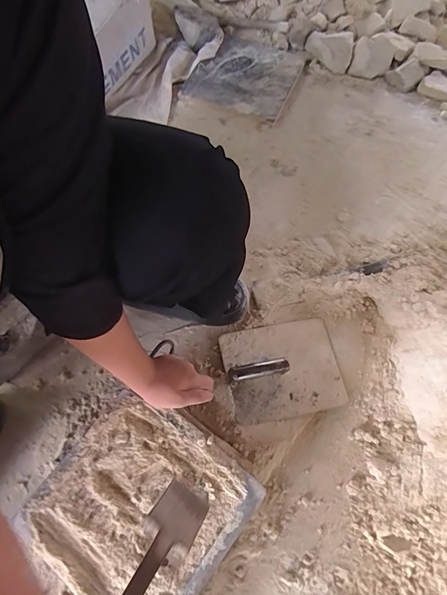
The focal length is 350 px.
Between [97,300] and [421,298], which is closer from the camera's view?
[97,300]

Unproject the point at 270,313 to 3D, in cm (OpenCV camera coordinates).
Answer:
(8.8, 3.0, 66.5)

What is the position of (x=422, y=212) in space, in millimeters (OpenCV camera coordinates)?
(432, -184, 763)

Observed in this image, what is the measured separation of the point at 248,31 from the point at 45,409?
3.299ft

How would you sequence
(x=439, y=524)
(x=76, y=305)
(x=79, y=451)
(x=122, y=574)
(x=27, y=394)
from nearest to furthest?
(x=76, y=305)
(x=122, y=574)
(x=79, y=451)
(x=439, y=524)
(x=27, y=394)

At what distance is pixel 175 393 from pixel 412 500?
413mm

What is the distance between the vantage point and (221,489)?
1.544 ft

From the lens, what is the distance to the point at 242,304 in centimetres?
64.5

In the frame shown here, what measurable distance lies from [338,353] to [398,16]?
86.4cm

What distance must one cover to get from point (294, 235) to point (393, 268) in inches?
7.97

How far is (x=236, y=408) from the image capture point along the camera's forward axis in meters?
0.60

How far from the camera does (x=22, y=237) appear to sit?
25.0 centimetres

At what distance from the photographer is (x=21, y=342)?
0.59 meters

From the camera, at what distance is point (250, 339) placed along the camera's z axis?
65.5cm

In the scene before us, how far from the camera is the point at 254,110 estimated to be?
0.82 metres

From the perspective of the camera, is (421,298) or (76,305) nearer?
(76,305)

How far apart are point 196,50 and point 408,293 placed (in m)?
0.77

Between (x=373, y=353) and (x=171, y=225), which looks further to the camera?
(x=373, y=353)

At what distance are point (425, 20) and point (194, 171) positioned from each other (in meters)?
0.94

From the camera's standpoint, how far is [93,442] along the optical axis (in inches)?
19.20

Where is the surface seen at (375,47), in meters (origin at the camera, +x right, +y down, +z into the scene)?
(0.369, -0.607, 0.854)

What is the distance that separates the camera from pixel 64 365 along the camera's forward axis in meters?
0.64

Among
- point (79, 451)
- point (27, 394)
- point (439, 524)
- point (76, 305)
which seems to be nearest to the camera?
point (76, 305)
